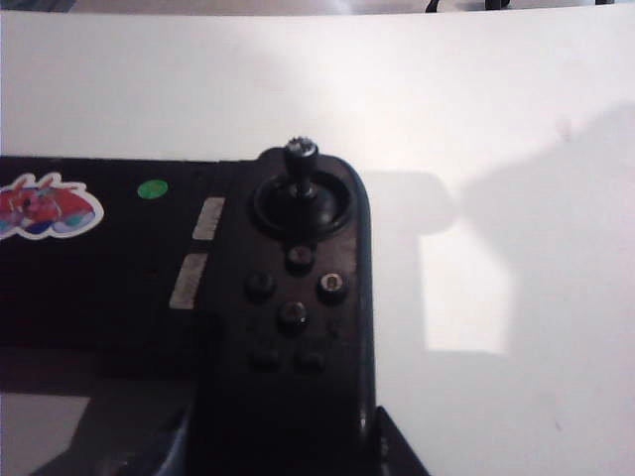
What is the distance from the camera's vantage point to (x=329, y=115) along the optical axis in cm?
22.0

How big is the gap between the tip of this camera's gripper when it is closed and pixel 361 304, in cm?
3.0

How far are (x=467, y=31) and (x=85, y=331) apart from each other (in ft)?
0.827

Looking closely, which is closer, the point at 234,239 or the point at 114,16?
the point at 234,239

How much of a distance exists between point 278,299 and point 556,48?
234 millimetres

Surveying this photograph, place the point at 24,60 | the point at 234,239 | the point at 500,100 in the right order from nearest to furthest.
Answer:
the point at 234,239
the point at 500,100
the point at 24,60

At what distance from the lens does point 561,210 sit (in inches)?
7.07

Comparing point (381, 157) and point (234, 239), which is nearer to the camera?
point (234, 239)

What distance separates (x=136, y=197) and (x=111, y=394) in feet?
0.203

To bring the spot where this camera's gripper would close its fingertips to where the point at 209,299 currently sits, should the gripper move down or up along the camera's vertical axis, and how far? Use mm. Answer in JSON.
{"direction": "up", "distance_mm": 22}

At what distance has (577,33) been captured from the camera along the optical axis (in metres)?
0.261

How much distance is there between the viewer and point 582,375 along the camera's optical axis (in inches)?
5.48

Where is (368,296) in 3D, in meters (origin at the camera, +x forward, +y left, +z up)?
(0.112, -0.011, -0.015)

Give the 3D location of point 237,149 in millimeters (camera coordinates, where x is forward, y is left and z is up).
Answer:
(206, 39, 40)

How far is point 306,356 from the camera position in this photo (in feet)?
0.322

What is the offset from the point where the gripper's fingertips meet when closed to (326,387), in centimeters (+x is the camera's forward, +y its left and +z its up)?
(-0.1, -1.0, 0.6)

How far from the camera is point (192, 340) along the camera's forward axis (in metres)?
0.117

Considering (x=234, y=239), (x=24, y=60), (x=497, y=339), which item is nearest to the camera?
(x=234, y=239)

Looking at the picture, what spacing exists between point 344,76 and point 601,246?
14.6 cm

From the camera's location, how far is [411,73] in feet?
0.787

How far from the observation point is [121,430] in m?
0.131

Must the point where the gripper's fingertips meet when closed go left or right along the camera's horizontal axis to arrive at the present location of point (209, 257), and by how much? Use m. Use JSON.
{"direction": "left", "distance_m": 0.021}

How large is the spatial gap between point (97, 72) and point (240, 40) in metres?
0.081

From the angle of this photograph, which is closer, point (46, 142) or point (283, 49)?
point (46, 142)

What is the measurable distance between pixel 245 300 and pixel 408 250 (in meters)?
0.080

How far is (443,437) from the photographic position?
12.9cm

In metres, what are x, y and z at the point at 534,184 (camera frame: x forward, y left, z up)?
(0.188, -0.088, 0.021)
